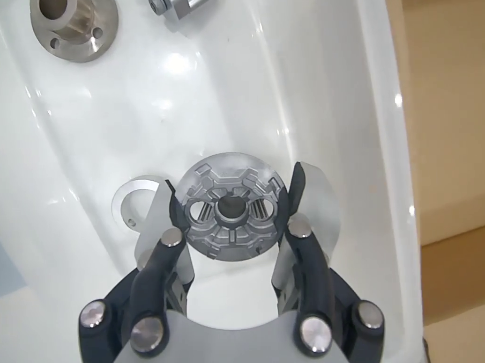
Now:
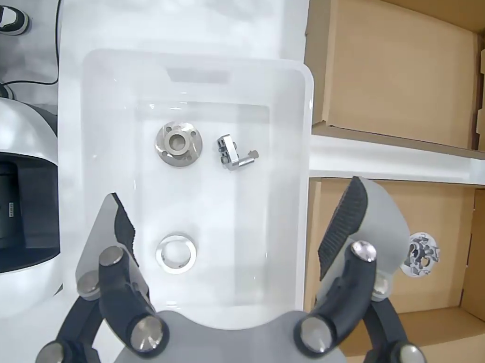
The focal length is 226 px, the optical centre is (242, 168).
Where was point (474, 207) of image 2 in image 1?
out of view
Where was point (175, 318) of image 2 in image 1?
on the gripper
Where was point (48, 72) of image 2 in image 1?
hidden
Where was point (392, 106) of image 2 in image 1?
out of view
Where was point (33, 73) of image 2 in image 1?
out of view
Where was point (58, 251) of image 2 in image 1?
hidden
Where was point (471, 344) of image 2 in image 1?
out of view
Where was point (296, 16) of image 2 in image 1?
out of view
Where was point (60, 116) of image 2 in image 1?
out of view
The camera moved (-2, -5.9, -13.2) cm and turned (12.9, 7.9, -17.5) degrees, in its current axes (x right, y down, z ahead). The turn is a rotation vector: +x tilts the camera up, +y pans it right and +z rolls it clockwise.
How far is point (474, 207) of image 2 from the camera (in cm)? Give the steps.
Match in image 1: out of view, so can't triangulate
Depth by eye ≈ 33.4 cm
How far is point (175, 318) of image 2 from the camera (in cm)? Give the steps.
Match in image 1: it moves with the camera, so can't triangulate
Depth by eye ≈ 6.1 cm
